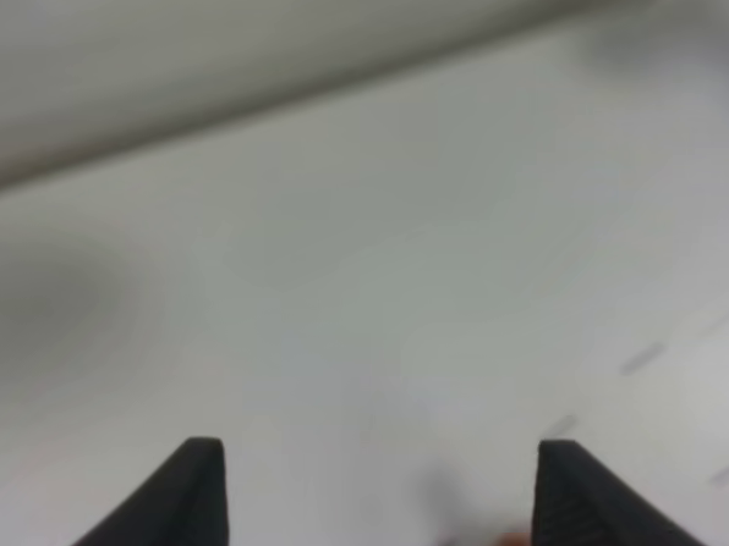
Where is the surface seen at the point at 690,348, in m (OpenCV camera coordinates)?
(0.173, 0.040, 0.397)

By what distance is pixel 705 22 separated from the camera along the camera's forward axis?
523 mm

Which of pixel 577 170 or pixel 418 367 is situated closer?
pixel 418 367

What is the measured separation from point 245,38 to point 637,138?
0.789ft

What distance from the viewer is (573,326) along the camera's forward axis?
37.3cm

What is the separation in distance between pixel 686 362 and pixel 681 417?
3.2 centimetres

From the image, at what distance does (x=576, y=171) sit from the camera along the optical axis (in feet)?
1.363

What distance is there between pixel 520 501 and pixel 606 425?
6.4cm

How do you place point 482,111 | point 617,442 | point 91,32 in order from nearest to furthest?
1. point 91,32
2. point 617,442
3. point 482,111

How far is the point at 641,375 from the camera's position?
37.8 cm

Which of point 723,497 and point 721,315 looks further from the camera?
point 721,315

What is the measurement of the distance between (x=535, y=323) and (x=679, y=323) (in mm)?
92

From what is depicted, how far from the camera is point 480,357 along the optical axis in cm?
34.6

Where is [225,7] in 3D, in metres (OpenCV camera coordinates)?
(-0.061, -0.117, 0.332)

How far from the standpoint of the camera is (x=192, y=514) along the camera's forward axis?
98 millimetres

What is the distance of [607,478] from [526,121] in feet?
1.110

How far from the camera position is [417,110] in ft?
1.276

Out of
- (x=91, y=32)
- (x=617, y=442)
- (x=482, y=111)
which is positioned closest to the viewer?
(x=91, y=32)

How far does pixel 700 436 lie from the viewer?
0.377m

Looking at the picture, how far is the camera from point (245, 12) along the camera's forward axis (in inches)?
13.43

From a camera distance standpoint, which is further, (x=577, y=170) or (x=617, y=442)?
(x=577, y=170)

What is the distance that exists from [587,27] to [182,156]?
0.921 feet

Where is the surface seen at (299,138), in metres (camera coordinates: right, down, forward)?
(-0.031, -0.064, 0.354)
